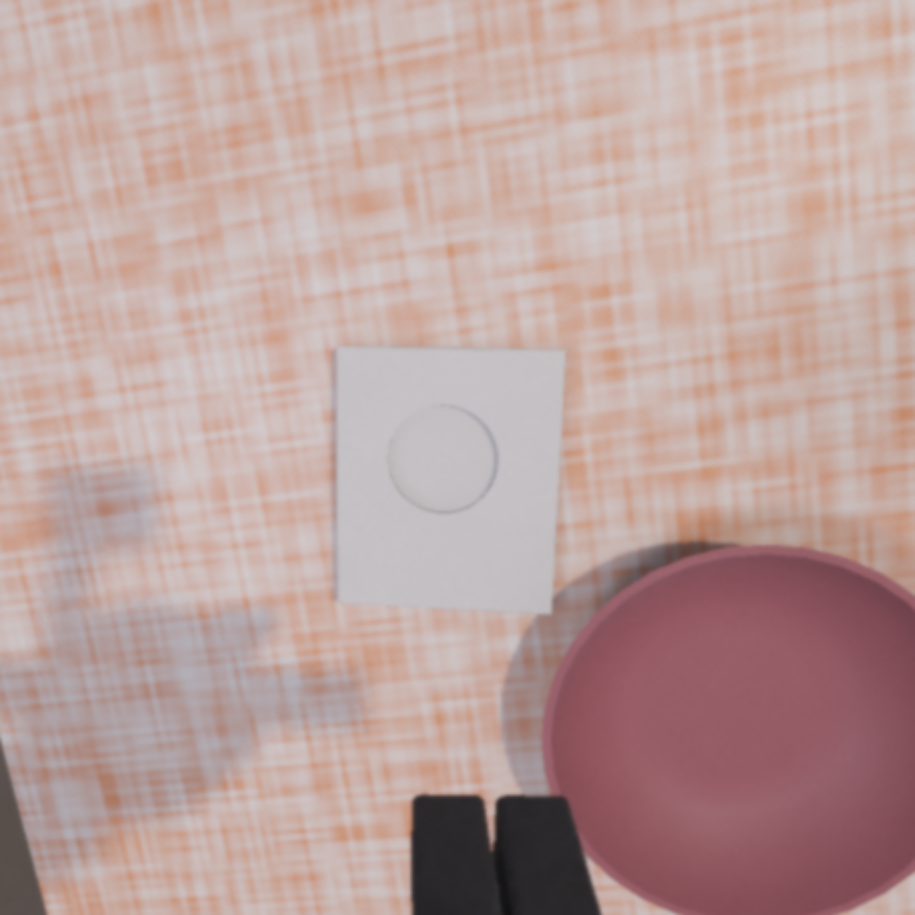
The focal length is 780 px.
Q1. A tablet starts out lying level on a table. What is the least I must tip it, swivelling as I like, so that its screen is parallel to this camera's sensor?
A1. 11°.

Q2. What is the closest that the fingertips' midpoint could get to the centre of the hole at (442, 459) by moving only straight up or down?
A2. 18 mm.

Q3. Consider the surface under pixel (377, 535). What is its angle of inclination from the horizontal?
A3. 0°.

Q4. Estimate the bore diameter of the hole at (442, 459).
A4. 37 mm.

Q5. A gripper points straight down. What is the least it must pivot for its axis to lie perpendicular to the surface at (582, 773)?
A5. 48°.

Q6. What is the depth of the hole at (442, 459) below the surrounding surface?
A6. 4 mm.

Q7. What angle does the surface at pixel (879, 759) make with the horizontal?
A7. 37°.

